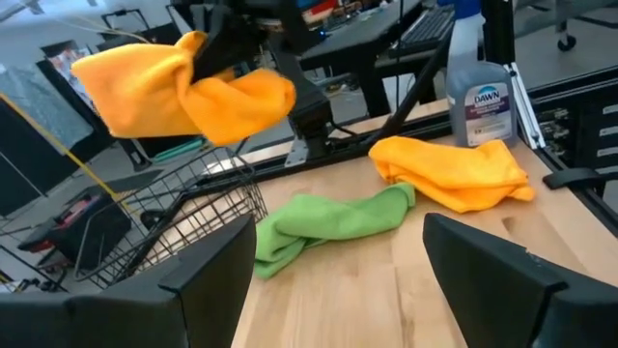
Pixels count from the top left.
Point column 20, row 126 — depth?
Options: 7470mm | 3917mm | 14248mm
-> 3917mm
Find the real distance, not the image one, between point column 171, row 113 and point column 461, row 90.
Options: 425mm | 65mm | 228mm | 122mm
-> 425mm
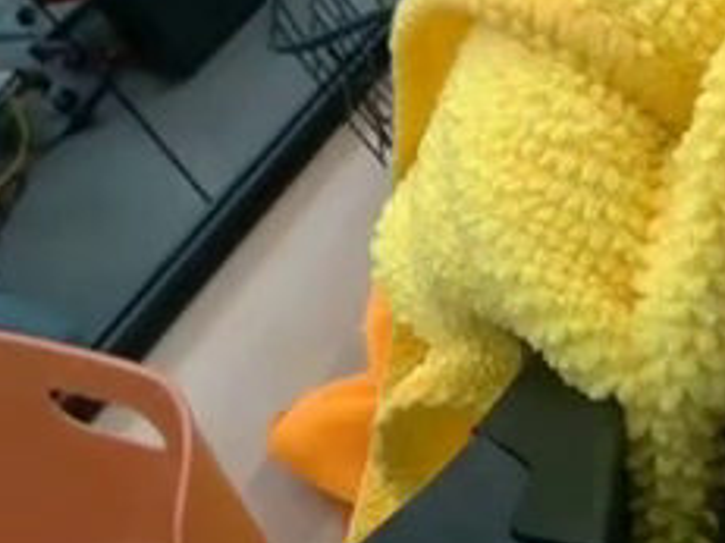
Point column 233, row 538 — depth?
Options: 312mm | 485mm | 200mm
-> 312mm
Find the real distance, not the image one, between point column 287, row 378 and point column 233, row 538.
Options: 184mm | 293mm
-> 184mm
